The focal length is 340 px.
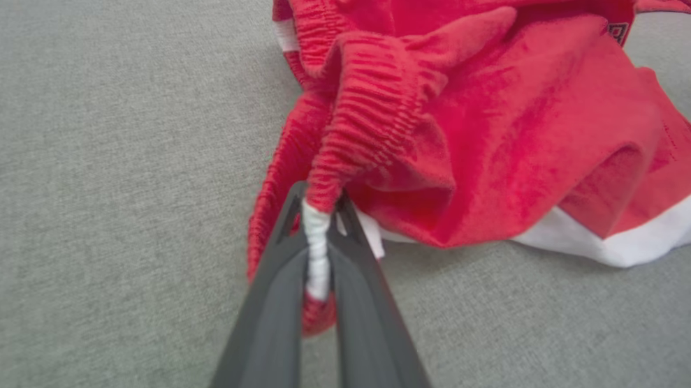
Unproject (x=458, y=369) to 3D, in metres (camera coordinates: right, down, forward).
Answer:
(0.041, 0.063, 0.131)

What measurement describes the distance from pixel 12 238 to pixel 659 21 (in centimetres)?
54.0

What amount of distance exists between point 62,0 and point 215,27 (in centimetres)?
12.9

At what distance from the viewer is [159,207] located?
0.137m

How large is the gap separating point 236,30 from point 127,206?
0.461 ft

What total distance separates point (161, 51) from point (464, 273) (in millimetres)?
204

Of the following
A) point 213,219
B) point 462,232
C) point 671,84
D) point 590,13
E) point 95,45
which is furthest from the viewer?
point 671,84

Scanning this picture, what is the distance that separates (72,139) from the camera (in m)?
0.148

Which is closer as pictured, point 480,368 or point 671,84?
point 480,368

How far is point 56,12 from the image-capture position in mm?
213

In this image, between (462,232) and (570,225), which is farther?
(570,225)

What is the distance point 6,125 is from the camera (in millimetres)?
147

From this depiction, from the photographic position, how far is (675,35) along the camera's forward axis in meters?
0.330

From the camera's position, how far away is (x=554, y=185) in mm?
126

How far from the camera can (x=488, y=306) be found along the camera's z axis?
0.145 m

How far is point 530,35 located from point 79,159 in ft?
0.677

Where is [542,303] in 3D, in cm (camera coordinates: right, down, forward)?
(8.2, 4.5, 15.0)

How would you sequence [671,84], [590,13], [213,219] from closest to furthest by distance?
[213,219] < [590,13] < [671,84]

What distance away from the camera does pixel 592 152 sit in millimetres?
128

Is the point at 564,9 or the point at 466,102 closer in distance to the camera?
the point at 466,102

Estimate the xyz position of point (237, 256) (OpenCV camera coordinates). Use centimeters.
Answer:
(-4.2, 2.4, 13.4)

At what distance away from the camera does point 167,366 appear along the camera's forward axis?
113 millimetres

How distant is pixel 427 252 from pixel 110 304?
0.403 ft
